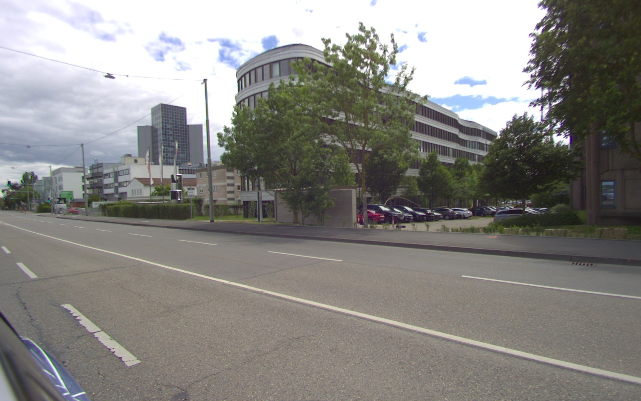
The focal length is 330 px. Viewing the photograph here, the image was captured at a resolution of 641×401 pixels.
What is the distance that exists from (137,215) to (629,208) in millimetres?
41757

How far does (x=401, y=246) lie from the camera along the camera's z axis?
11117 millimetres

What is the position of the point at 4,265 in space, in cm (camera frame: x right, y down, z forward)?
(-836, 172, 895)

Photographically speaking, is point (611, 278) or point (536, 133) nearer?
point (611, 278)

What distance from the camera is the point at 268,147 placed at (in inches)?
775

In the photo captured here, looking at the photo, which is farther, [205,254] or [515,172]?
[515,172]

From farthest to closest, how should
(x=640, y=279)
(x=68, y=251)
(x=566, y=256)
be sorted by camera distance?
(x=68, y=251)
(x=566, y=256)
(x=640, y=279)

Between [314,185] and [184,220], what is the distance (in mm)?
15302

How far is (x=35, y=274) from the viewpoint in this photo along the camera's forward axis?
7.64 metres

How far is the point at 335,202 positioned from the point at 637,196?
17659 millimetres

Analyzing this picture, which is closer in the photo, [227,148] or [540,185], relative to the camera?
[227,148]

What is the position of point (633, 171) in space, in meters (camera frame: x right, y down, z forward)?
(18.69, -1.57, 19.57)

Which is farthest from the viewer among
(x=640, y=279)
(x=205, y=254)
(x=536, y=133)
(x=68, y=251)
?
(x=536, y=133)

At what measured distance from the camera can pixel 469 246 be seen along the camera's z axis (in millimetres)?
9942

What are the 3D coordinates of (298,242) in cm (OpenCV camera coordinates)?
(-67, 168, 1332)

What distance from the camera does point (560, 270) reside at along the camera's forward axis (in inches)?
278

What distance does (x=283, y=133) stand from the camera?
18.8 metres

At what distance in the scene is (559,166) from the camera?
25.2 metres

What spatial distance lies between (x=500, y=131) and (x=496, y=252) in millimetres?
22222

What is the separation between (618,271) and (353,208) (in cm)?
1419

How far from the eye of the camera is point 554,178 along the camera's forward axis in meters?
25.9

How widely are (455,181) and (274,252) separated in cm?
5021

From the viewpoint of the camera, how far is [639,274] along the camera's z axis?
21.5 feet
